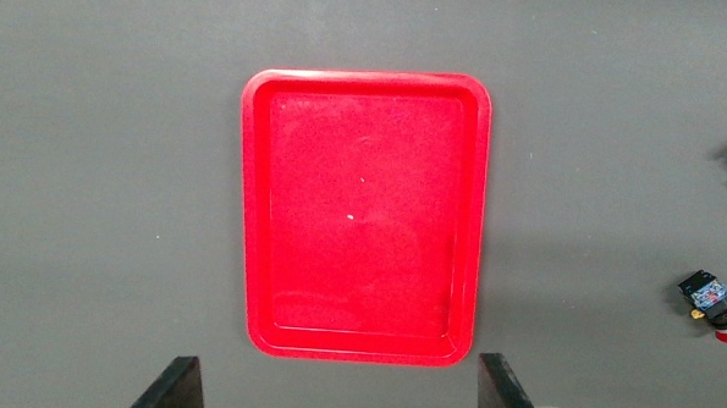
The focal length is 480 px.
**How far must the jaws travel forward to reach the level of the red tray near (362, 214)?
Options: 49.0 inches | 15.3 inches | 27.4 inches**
15.3 inches

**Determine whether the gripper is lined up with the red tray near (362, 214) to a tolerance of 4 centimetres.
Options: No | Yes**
Yes

